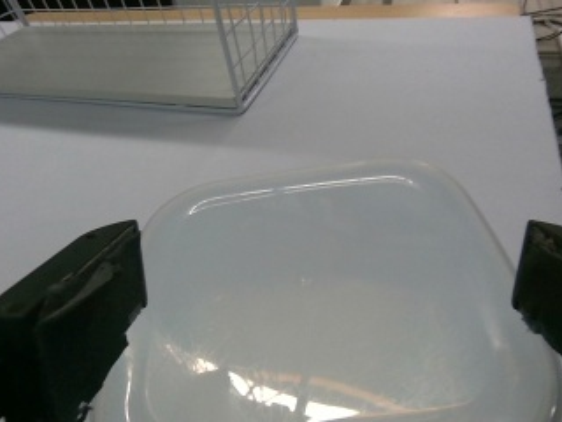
distance camera the container at <336, 291>
[centimetres] A rough figure will do.
20 cm
quick q: the basket at <262, 53> under 30 cm from the cam? (yes/no)
no
From where this photo was taken, how far away is pixel <450, 266>? [centimetres] A rough figure will do.
20 cm
